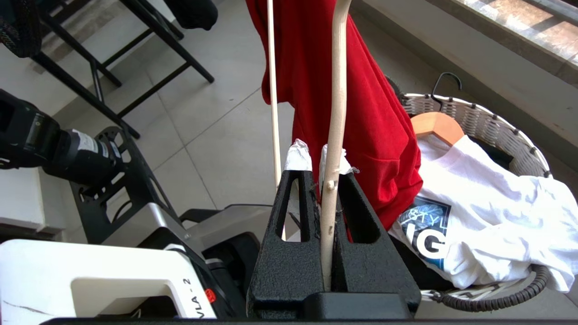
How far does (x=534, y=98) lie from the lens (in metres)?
0.679

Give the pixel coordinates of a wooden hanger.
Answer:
(436, 126)

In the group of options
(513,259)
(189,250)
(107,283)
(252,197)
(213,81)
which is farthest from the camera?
(213,81)

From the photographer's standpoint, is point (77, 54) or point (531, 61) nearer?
point (531, 61)

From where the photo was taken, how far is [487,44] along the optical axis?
2.243 feet

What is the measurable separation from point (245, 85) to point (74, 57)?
0.770m

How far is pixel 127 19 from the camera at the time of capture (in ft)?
4.135

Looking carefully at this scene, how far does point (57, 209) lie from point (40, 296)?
1276 millimetres

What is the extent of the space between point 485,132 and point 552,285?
265 mm

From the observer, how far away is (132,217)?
47.9cm

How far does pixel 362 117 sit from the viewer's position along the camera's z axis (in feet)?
1.171

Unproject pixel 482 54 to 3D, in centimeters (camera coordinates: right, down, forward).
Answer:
(47.3, -26.7, 72.3)

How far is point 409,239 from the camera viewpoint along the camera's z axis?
0.455 meters

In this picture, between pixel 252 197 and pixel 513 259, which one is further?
pixel 252 197

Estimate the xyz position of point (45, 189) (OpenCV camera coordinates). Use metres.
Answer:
(-1.050, 0.117, 1.237)

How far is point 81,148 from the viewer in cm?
48.8

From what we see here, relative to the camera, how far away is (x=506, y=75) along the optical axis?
2.309 ft

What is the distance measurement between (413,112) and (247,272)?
48.2cm
